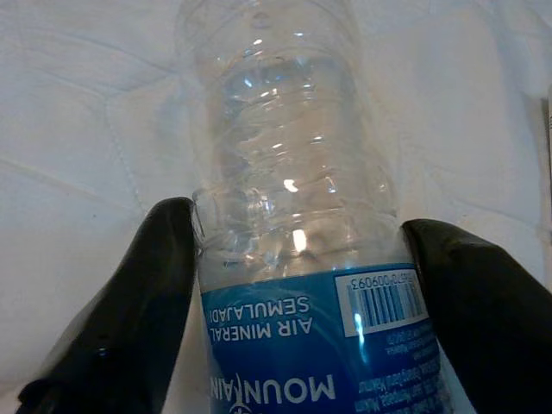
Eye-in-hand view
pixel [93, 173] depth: 12 cm
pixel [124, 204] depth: 12 cm
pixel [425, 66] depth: 14 cm
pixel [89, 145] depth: 13 cm
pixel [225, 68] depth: 11 cm
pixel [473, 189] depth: 12 cm
